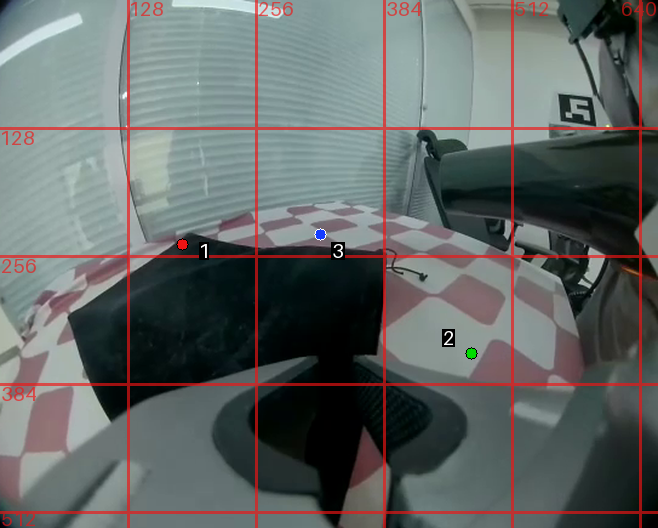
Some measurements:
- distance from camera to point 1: 265 mm
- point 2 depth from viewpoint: 115 mm
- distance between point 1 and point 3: 244 mm
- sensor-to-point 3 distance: 322 mm
